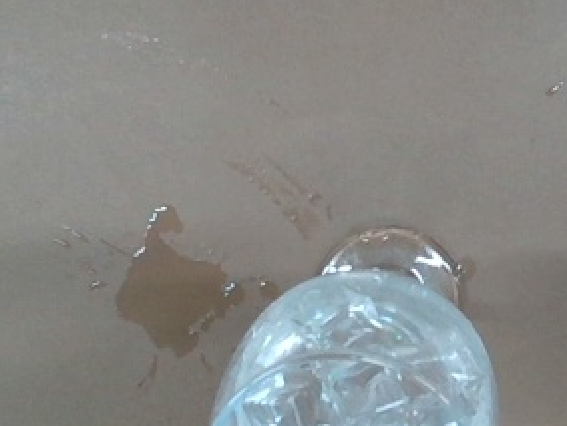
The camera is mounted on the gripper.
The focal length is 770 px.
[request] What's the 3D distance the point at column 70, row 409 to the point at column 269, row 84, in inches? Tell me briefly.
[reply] Roughly 7.4 inches in a straight line.
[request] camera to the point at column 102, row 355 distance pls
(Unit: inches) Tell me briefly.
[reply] 15.3 inches from the camera.
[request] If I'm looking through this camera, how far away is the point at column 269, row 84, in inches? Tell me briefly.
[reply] 14.1 inches.
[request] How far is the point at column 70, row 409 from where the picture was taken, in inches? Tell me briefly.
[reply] About 15.6 inches from the camera.
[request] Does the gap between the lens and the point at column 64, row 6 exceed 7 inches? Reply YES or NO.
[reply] YES
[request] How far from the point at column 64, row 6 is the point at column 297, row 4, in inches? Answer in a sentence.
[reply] They're about 4.3 inches apart.
